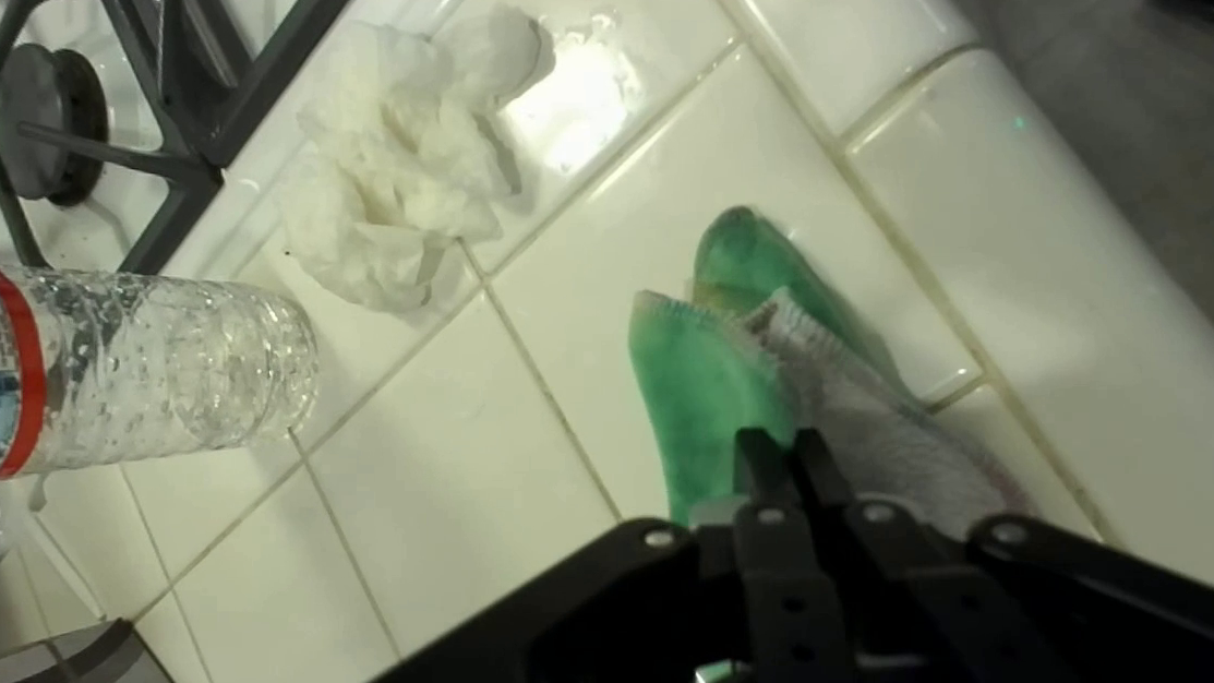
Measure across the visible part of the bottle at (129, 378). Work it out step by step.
Actual span ≈ 6.2 cm
Edges: (129, 274), (129, 460)
Span in pixels = 460 − 274 = 186 px
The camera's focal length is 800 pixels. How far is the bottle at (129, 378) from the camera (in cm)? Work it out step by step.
Distance from the camera = focal length × actual span ÷ span in pixels = 800 × 6.2 ÷ 186 = 26.7 cm
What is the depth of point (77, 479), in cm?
40.6
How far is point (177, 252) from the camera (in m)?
0.373
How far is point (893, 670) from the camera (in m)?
0.096
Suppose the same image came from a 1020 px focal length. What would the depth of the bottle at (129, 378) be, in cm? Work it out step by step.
Distance from the camera = focal length × actual span ÷ span in pixels = 1020 × 6.2 ÷ 186 = 34.0 cm
